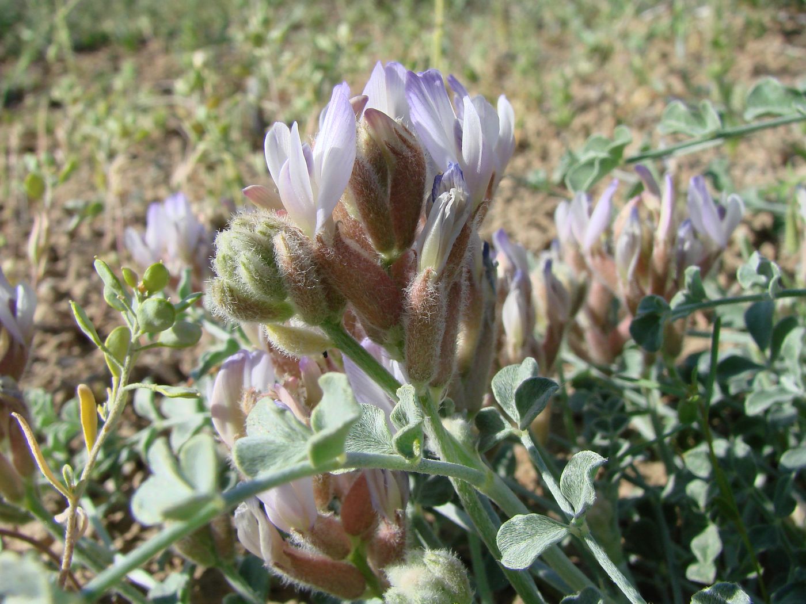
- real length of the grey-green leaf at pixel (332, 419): 1.1 cm
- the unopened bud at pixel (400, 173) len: 1.9 cm
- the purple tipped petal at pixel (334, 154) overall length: 2.0 cm
